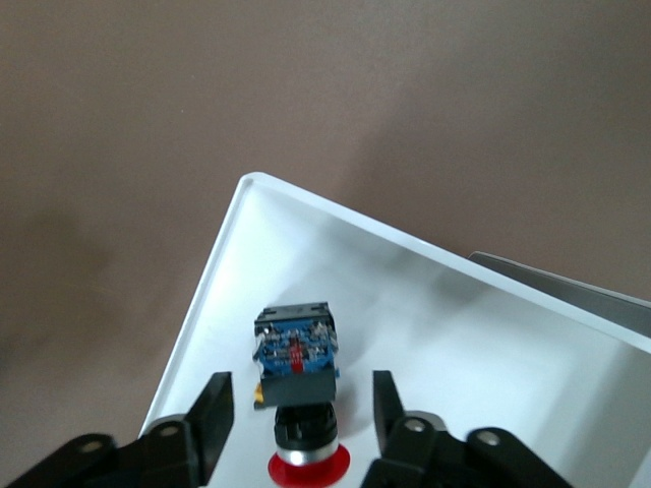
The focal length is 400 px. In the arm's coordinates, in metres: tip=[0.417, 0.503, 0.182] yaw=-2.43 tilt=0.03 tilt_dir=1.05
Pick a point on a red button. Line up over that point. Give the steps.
Red button: pixel (297, 368)
Going straight down, the gripper lands at: (303, 380)
Offset right in the picture ≈ -0.003 m
Offset up in the picture ≈ 0.004 m
Picture right, in the arm's axes = (cos(yaw), sin(yaw)) = (cos(-2.43), sin(-2.43)) = (-0.757, -0.653)
Picture up, in the arm's axes = (-sin(yaw), cos(yaw)) = (0.653, -0.757)
Move = offset right * picture right + offset up * picture up = -0.003 * (-0.757, -0.653) + 0.004 * (0.653, -0.757) = (0.005, -0.001) m
Target = tip + move = (0.417, 0.503) + (0.005, -0.001) = (0.422, 0.502) m
Length of the move = sqrt(0.005^2 + (-0.001)^2) = 0.005 m
Lined up before the move (within 0.02 m)? 0.005 < 0.02, so yes
